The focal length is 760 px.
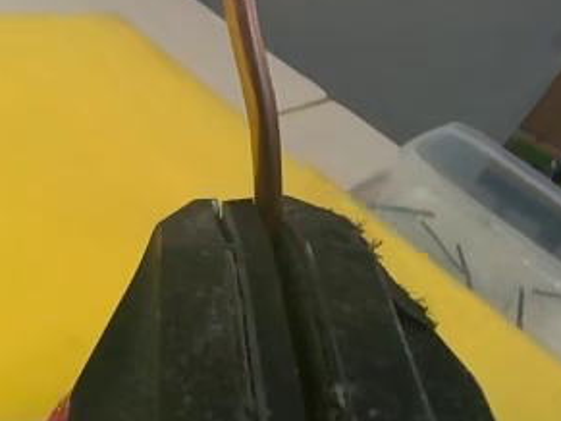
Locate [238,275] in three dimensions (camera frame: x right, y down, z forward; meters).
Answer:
(-0.004, 0.006, 0.074)

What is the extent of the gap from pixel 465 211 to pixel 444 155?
0.057m

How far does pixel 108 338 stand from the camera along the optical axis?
69 millimetres

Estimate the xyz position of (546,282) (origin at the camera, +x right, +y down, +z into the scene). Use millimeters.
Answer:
(153, 41, 469)

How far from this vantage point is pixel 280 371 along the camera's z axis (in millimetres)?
66

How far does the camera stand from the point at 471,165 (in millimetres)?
525

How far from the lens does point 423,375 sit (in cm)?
6.5

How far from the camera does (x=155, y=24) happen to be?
585 mm

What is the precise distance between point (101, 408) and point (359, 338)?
2.2cm

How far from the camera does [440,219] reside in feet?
1.559

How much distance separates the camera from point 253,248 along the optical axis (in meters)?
0.078

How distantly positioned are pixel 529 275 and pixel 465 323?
81 millimetres

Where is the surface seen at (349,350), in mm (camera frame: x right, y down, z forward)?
(6, 11, 64)

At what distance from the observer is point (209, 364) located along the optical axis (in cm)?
6.3

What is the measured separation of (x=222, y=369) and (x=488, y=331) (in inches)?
14.54

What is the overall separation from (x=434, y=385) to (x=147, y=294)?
26 mm

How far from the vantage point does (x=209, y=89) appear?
1.613 feet
